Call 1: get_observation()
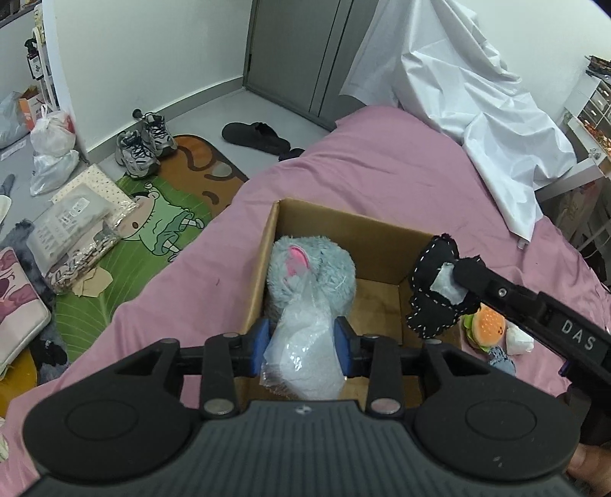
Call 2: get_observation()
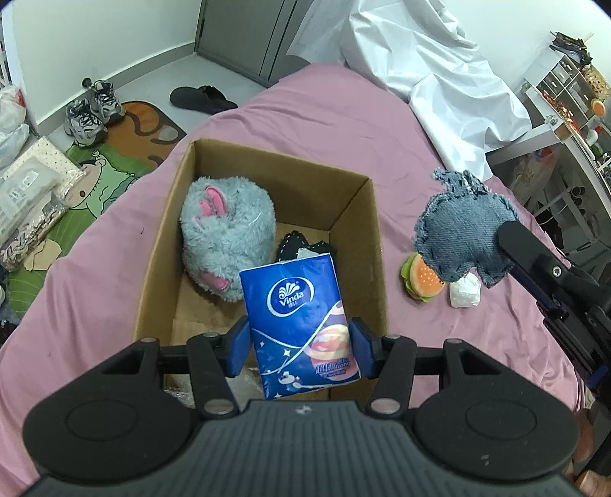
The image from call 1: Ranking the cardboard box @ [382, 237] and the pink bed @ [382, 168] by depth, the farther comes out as the pink bed.
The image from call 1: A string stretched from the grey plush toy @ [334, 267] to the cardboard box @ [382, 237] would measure 5.3 cm.
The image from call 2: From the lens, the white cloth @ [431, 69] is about 54.8 cm away.
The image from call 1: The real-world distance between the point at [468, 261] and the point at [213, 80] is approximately 144.4 cm.
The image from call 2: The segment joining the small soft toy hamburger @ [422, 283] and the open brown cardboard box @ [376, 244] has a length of 11.6 cm.
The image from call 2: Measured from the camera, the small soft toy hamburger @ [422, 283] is 28.7 cm away.
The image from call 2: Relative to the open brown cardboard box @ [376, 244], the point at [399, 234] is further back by 12.3 cm.
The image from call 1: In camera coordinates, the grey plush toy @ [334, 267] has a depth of 22.4 cm.
